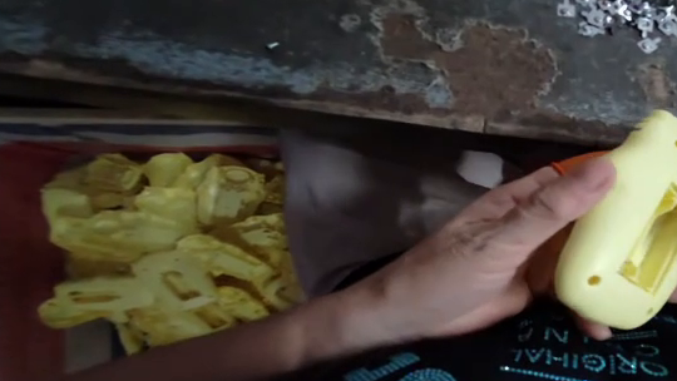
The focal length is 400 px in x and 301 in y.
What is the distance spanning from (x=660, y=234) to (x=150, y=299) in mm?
782

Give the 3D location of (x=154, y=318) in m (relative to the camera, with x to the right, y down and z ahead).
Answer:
(-0.258, 0.272, 0.855)

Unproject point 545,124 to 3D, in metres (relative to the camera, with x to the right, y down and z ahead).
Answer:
(0.097, -0.049, 0.201)

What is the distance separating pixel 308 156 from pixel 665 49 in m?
0.317

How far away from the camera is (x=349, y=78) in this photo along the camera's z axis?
242 mm

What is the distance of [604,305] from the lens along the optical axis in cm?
11.3

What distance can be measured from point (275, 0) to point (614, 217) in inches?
8.88

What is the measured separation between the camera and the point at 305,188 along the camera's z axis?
41.6 centimetres

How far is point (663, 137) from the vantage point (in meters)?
0.126

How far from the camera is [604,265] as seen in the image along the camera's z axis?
0.113 m

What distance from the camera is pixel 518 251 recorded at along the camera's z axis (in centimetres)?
13.4

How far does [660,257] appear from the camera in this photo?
123 millimetres

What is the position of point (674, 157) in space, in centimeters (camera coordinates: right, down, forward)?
(11.7, -2.1, 12.3)

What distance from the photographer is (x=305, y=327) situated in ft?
0.608

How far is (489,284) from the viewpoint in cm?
14.5
